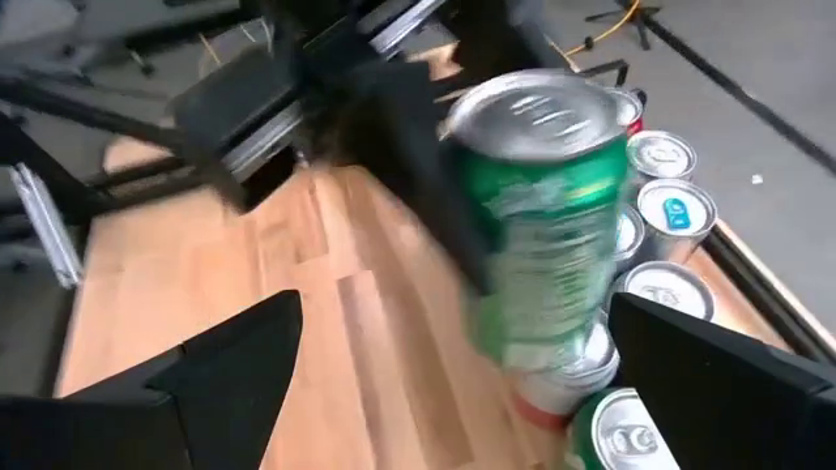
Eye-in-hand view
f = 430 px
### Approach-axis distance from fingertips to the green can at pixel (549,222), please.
3.1 cm

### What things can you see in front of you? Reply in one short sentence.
I can see drink cans, a wooden table, black robotic equipment, a yellow cable and a grey floor.

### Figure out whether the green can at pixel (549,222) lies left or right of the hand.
right

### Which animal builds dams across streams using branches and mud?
The beaver

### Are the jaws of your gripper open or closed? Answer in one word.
Open

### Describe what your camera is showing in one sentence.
A green can is held up by black robotic equipment over a wooden table, with more cans grouped along the table's right side.

